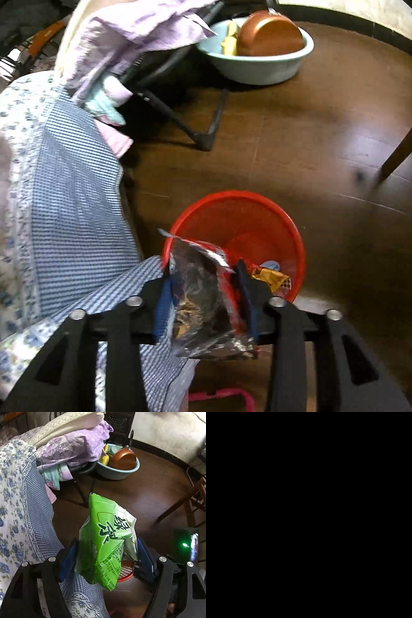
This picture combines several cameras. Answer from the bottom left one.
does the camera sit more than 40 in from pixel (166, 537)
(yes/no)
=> no
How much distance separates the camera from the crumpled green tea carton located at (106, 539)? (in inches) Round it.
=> 3 in
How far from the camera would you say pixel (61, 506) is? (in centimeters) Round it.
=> 62 cm
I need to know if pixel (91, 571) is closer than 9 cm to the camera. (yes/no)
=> yes
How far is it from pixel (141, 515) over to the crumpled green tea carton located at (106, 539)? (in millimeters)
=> 639 mm
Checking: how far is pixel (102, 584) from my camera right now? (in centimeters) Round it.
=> 7 cm
